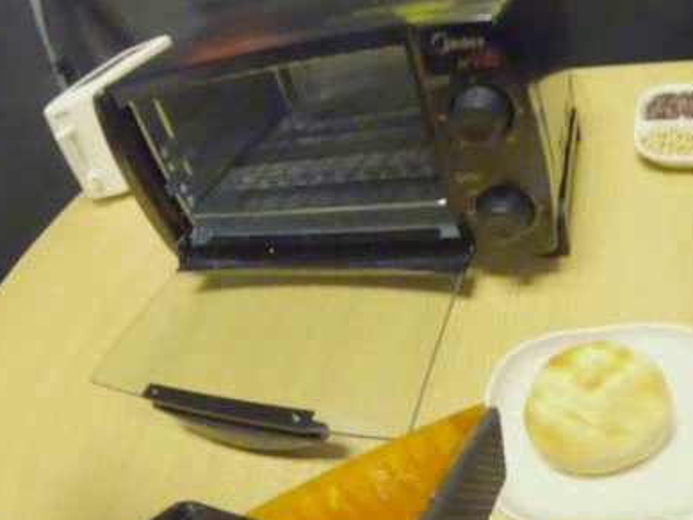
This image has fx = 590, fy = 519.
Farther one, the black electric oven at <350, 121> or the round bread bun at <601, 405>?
black electric oven
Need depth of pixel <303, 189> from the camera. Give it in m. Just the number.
0.502
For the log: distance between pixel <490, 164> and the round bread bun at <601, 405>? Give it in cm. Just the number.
17.8
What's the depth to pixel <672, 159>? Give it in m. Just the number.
0.392
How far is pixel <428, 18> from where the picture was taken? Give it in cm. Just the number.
28.8
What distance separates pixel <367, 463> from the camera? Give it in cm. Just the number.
13.0
